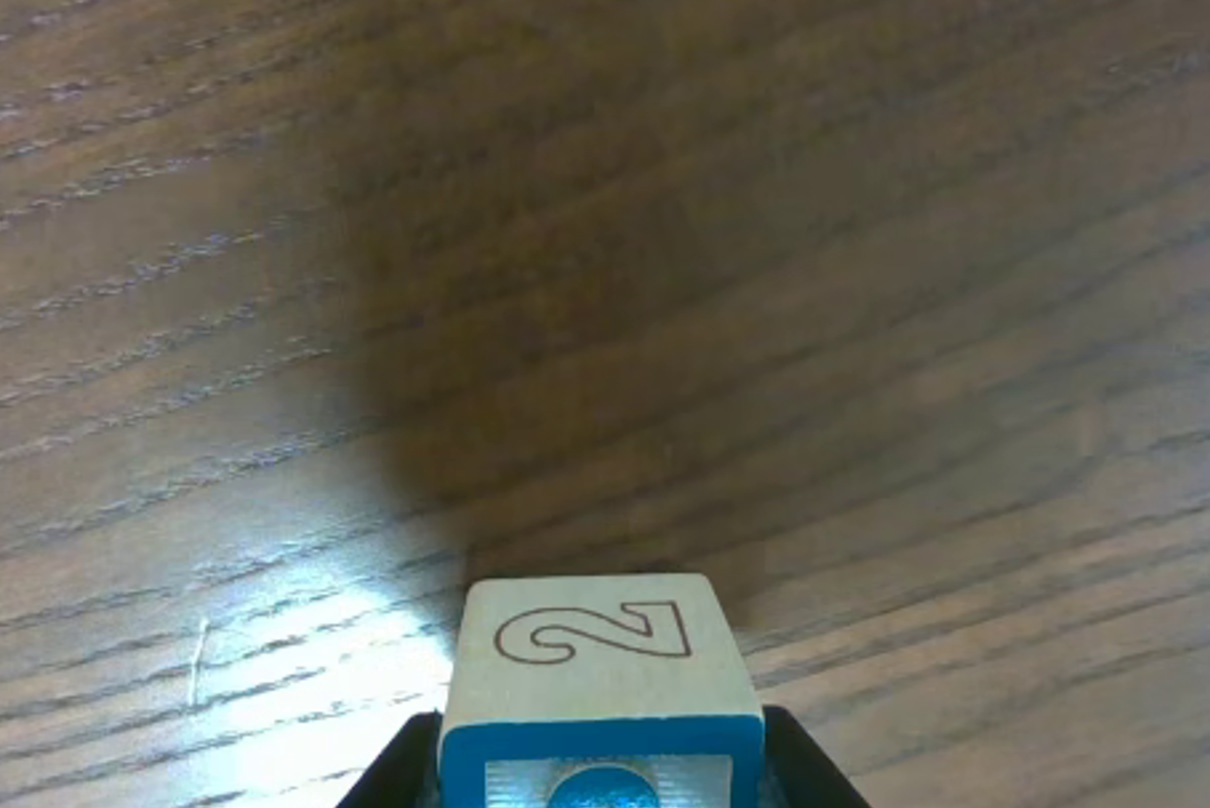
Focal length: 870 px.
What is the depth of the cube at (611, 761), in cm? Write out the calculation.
Actual size ≈ 2.9 cm
Edge pixels: (441, 761), (760, 761)
Size in the image = 760 - 441 = 319 px
Depth = focal length · actual size / size in the image = 870 · 2.9 / 319 = 7.9 cm
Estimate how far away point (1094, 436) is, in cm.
10.4
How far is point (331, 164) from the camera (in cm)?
9.0
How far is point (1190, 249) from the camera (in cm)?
9.8
